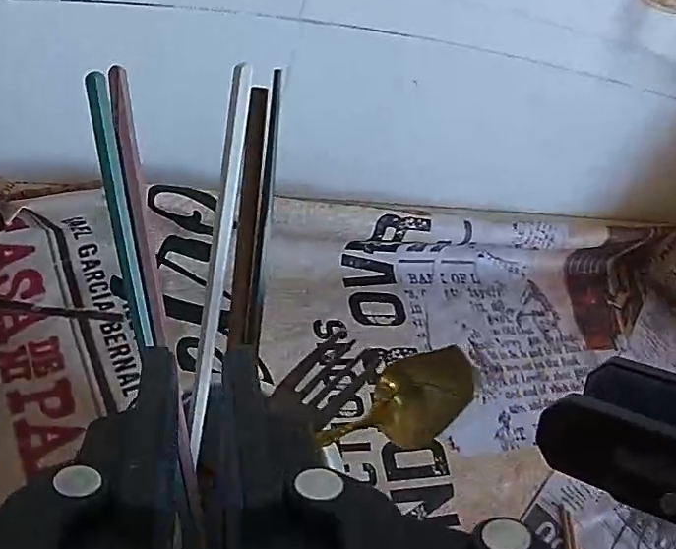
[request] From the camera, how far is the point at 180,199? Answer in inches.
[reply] 13.2
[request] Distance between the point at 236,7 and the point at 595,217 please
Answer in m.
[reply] 0.360
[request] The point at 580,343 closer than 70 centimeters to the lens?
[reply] Yes.
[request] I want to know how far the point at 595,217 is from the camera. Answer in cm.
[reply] 49.7
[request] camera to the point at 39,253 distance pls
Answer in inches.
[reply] 13.8
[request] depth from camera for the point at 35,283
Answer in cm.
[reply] 34.2
